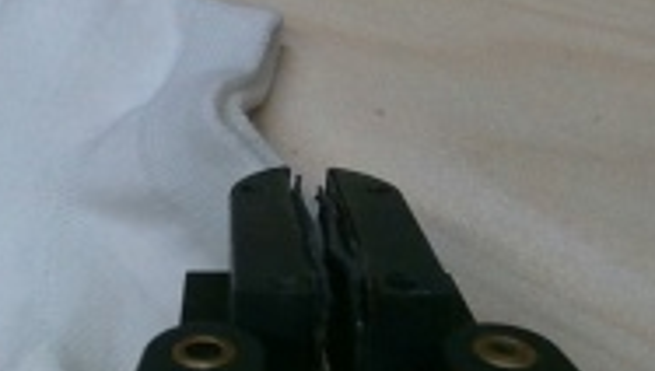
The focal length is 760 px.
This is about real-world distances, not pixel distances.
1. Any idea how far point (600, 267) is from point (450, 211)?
0.024 m
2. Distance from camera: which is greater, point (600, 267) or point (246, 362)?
Point (600, 267)
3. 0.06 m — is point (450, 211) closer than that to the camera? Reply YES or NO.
NO
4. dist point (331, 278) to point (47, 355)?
0.038 m
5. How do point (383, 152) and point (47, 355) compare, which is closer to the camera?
Point (47, 355)
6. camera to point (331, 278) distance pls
0.089 m
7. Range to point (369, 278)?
0.076 m
